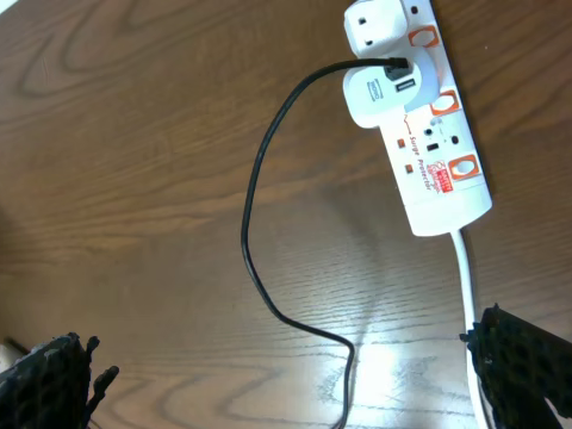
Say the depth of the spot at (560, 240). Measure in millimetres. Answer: 319 mm, roughly.
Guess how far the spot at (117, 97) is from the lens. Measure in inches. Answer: Approximately 17.8 in.
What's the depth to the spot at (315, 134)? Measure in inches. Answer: That's 14.8 in.
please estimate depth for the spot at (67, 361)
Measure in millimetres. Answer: 86 mm or so.
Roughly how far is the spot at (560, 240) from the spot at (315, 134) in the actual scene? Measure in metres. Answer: They're about 0.223 m apart.
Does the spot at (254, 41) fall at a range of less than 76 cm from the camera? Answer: Yes
